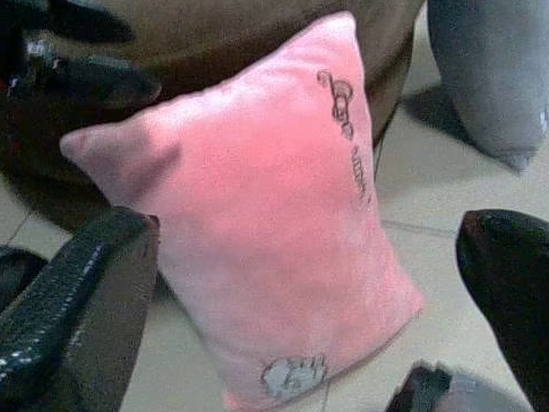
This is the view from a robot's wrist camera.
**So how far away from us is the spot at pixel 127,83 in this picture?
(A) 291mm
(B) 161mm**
(A) 291mm

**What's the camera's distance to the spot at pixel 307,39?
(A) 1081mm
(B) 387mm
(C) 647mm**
(B) 387mm

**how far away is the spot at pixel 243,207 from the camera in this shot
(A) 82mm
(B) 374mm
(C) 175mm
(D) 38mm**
(B) 374mm

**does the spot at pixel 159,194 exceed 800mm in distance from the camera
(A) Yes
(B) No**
(B) No

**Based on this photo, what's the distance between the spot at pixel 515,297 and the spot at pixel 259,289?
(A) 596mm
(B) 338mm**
(B) 338mm

